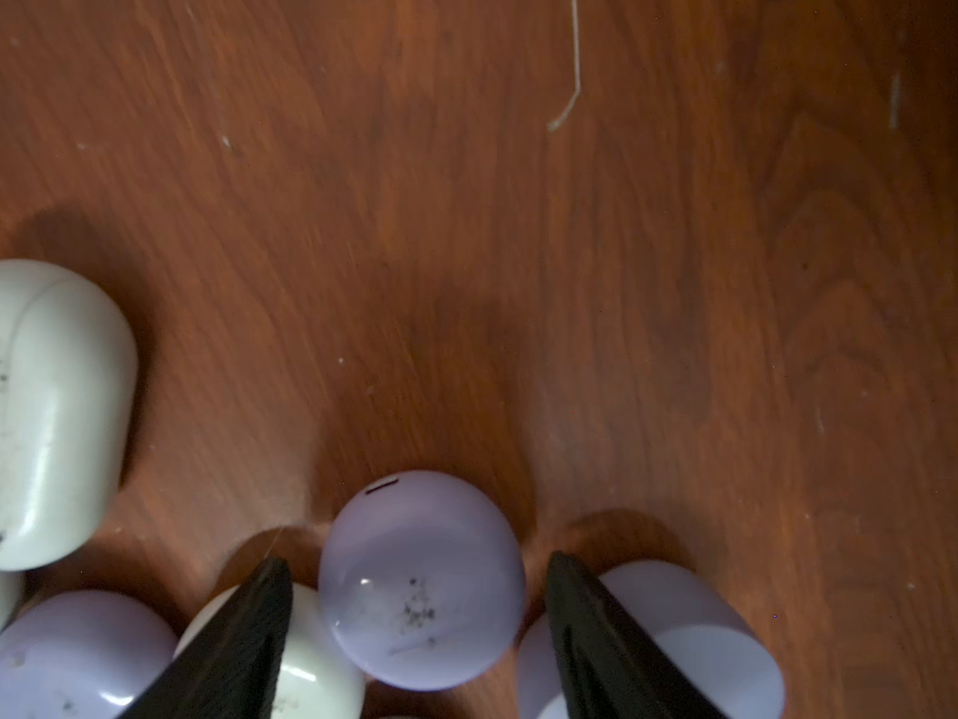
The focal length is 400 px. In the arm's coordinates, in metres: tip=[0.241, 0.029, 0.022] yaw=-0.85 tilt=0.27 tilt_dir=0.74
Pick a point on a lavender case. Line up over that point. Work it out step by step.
Lavender case: at (421, 586)
Going straight down, the gripper lands at: (426, 584)
Offset right in the picture ≈ -0.001 m
Offset up in the picture ≈ 0.006 m
Picture right, in the arm's axes = (cos(yaw), sin(yaw)) = (cos(-0.85), sin(-0.85)) = (0.660, -0.751)
Picture up, in the arm's axes = (-sin(yaw), cos(yaw)) = (0.751, 0.660)
Move = offset right * picture right + offset up * picture up = -0.001 * (0.660, -0.751) + 0.006 * (0.751, 0.660) = (0.004, 0.005) m
Target = tip + move = (0.241, 0.029) + (0.004, 0.005) = (0.245, 0.034) m
Length of the move = sqrt(0.004^2 + 0.005^2) = 0.006 m
Already lined up (within 0.02 m)? 0.006 < 0.02, so yes
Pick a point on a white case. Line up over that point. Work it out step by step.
White case: at (302, 673)
Going straight down, the gripper lands at: (426, 584)
Offset right in the picture ≈ -0.029 m
Offset up in the picture ≈ -0.017 m
Picture right, in the arm's axes = (cos(yaw), sin(yaw)) = (cos(-0.85), sin(-0.85)) = (0.660, -0.751)
Picture up, in the arm's axes = (-sin(yaw), cos(yaw)) = (0.751, 0.660)
Move = offset right * picture right + offset up * picture up = -0.029 * (0.660, -0.751) + (-0.017) * (0.751, 0.660) = (-0.032, 0.011) m
Target = tip + move = (0.241, 0.029) + (-0.032, 0.011) = (0.209, 0.040) m
Length of the move = sqrt((-0.032)^2 + 0.011^2) = 0.034 m
Already lined up (within 0.02 m)? 0.034 >= 0.02, so no
